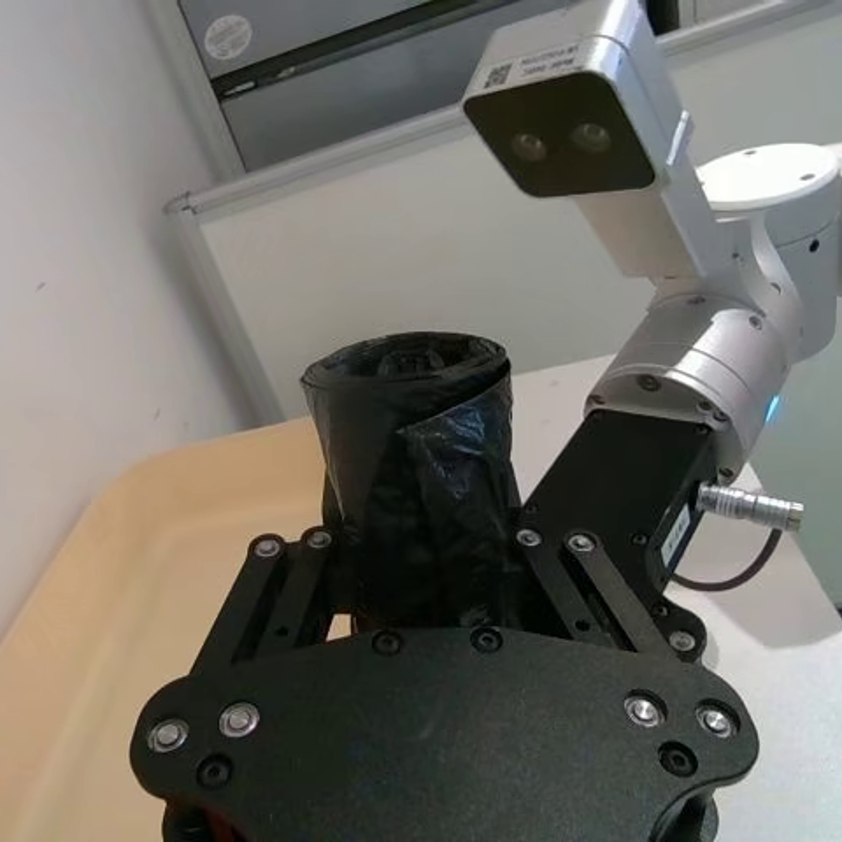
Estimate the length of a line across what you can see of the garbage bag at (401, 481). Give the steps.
Physical size ≈ 4.1 cm
Endpoints: (327, 487), (512, 474)
Size in the image = √((512 - 327)² + (487 - 474)²) = 185 px
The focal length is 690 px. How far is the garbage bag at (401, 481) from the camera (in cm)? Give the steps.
Depth = focal length × physical size / size in the image = 690 × 4.1 / 185 = 15.3 cm
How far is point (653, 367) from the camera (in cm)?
23.9
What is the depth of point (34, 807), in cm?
43.7
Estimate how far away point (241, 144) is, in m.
1.019
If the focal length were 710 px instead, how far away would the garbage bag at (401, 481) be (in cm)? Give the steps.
Depth = focal length × physical size / size in the image = 710 × 4.1 / 185 = 15.7 cm
